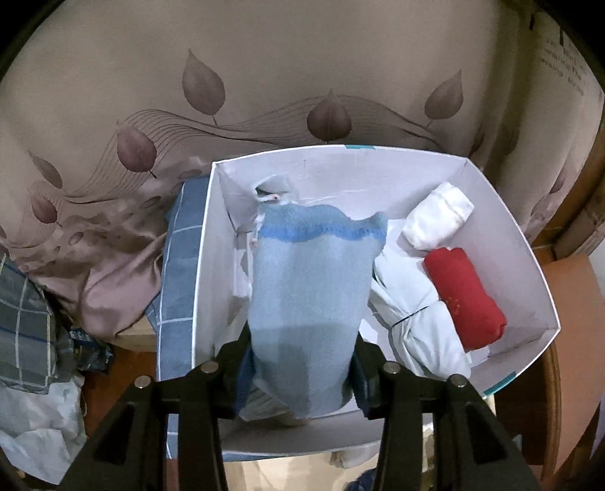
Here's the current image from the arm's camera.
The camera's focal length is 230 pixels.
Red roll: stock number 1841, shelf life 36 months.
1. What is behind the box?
A curtain with a leaf pattern
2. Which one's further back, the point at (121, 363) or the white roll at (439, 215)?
the point at (121, 363)
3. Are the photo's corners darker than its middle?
Yes, the corners are darker, with black at the top ones.
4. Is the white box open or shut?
The white box is open.
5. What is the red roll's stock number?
The red roll's stock number is 1841.
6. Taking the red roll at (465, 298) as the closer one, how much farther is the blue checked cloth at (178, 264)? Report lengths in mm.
about 69 millimeters
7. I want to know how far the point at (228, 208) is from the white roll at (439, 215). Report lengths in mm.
about 232 millimeters
